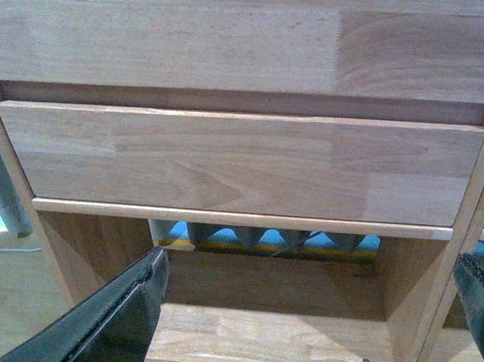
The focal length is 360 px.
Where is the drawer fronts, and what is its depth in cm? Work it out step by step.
Location: (242, 160)
Edge pixels: (14, 148), (468, 177)
Size in pixels = √((468 - 14)² + (177 - 148)²) = 455 px
Real size ≈ 54.3 cm
Depth = focal length × real size / size in pixels = 360 × 54.3 / 455 = 43.0 cm
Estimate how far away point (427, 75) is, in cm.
35.0
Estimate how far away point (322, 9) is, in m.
0.327
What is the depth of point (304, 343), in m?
0.701
